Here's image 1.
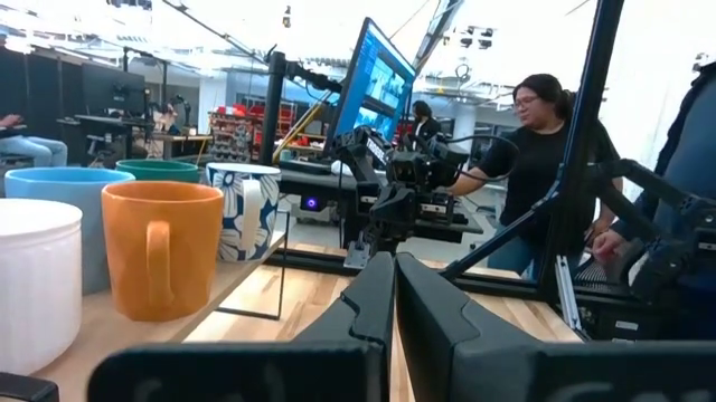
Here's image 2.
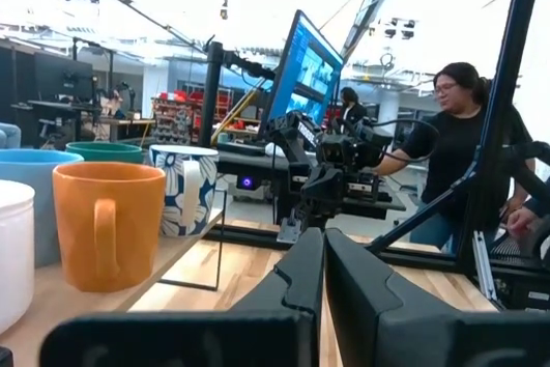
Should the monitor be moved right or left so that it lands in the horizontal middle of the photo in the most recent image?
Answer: Right.
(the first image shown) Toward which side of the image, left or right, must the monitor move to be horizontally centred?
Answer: Right.
